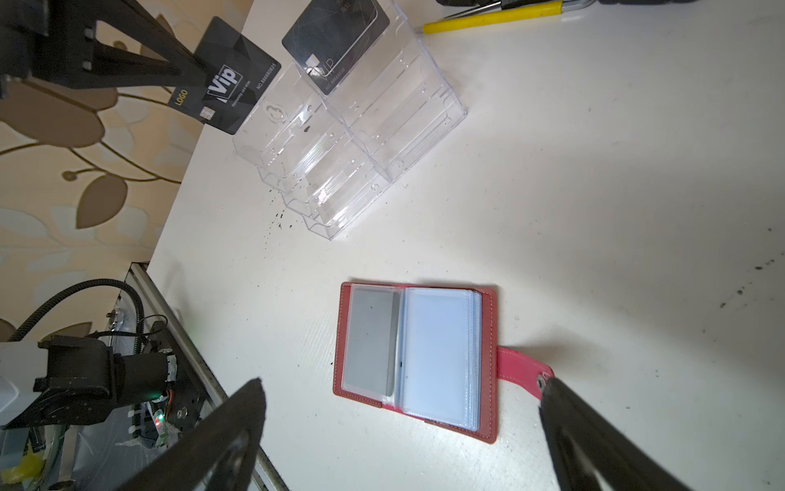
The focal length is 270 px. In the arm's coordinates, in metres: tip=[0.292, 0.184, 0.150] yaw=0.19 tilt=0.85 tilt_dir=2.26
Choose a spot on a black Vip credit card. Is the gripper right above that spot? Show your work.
Black Vip credit card: at (241, 68)
Where the gripper would land: (483, 356)
Error right in the picture: about -0.156 m
Error up in the picture: about 0.210 m
Picture right, in the arm's axes = (cos(yaw), sin(yaw)) = (cos(0.19), sin(0.19)) = (0.982, 0.189)
Picture up, in the arm's axes = (-sin(yaw), cos(yaw)) = (-0.189, 0.982)
Move = error right * picture right + error up * picture up = -0.156 * (0.982, 0.189) + 0.210 * (-0.189, 0.982) = (-0.193, 0.177) m
New position = tip + move = (0.292, 0.184) + (-0.193, 0.177) = (0.099, 0.361) m
Distance to move = sqrt((-0.193)^2 + 0.177^2) = 0.262 m
Lined up (within 0.02 m)? 0.262 >= 0.02, so no
